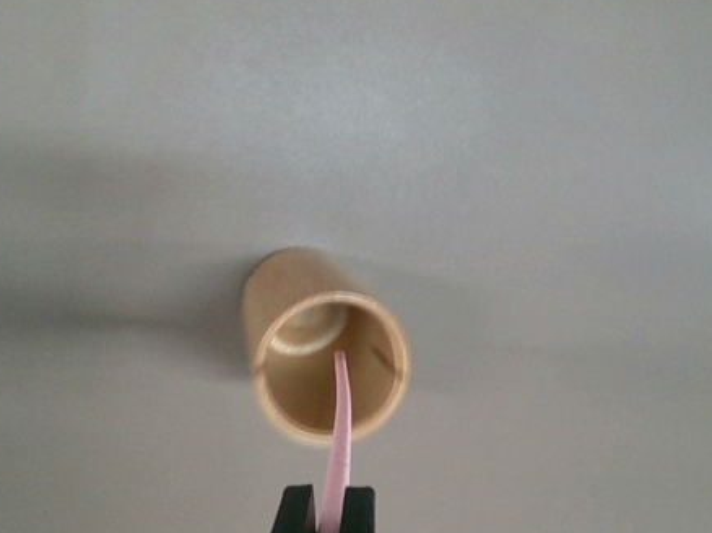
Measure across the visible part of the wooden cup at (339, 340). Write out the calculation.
Physical span ≈ 8.1 cm
Opposite edges: (249, 356), (402, 329)
Apparent span = √((402 - 249)² + (356 - 329)²) = 155 px
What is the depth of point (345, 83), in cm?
39.4
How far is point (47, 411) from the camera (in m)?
0.404
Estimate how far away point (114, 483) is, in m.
0.425
